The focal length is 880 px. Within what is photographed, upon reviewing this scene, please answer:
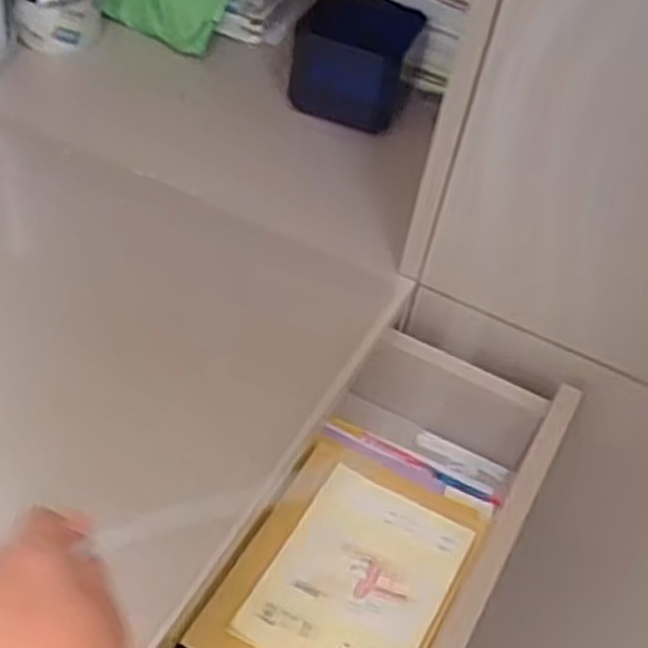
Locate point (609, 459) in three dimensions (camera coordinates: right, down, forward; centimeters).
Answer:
(26.9, 13.1, 84.0)

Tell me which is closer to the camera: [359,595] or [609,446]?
[359,595]

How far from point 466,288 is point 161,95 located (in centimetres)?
37.6

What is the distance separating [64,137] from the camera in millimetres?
822

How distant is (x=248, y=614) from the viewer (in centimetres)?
60.7

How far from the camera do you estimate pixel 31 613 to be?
301mm

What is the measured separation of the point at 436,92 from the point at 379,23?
0.102 meters

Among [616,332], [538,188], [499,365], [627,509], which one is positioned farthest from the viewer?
[627,509]

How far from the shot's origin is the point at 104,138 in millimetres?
829

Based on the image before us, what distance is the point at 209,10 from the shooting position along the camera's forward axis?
37.00 inches

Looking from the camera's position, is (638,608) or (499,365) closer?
(499,365)

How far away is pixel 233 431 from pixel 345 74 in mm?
363

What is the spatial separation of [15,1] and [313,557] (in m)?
0.629

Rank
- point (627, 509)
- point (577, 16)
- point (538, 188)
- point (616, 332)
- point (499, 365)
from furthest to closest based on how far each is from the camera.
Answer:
point (627, 509), point (499, 365), point (616, 332), point (538, 188), point (577, 16)

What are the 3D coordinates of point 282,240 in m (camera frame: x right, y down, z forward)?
(-0.037, -0.070, 0.782)

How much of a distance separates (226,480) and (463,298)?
0.321m

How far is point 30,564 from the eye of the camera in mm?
317

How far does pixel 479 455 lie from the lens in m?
0.769

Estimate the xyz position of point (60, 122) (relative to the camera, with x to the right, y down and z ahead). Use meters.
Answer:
(-0.244, -0.183, 0.828)

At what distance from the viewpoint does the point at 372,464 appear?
28.69 inches

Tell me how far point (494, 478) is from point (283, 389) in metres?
0.238

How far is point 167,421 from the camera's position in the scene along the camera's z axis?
86.9 cm

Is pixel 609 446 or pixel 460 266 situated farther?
pixel 609 446
